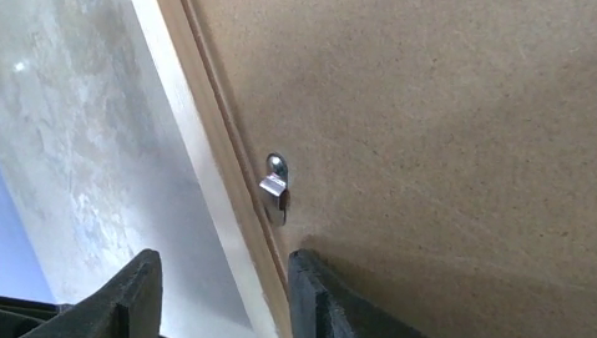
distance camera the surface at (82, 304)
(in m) 0.097 meters
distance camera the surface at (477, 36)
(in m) 0.096 meters
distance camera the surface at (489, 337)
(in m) 0.113 meters
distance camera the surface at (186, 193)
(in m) 0.213 meters
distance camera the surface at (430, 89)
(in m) 0.105 meters
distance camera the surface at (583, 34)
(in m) 0.085 meters
